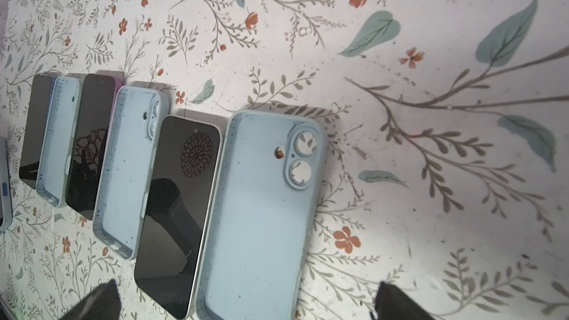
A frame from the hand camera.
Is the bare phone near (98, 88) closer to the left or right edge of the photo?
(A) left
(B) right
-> A
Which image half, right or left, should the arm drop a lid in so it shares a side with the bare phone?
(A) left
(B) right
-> A
